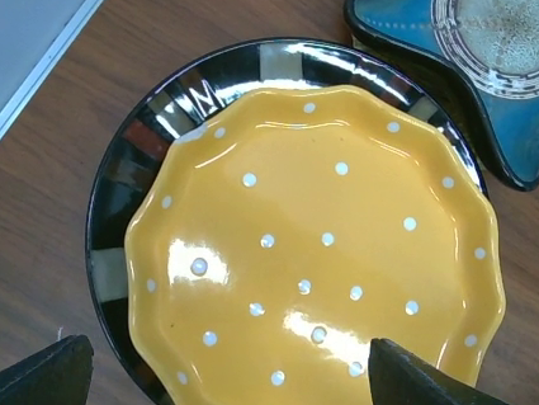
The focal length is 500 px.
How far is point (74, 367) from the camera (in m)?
0.13
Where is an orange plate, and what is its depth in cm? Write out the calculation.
Location: (317, 224)
Edge pixels: (161, 380), (466, 175)
Apparent size = sqrt((466 - 161)**2 + (380 - 175)**2) = 367 px
Real size ~ 18.9 cm
Distance = focal length * real size / apparent size = 500 * 18.9 / 367 = 25.7 cm
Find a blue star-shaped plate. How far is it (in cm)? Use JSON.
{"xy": [525, 43], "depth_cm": 30.4}
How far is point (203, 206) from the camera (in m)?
0.26
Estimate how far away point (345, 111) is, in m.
0.26
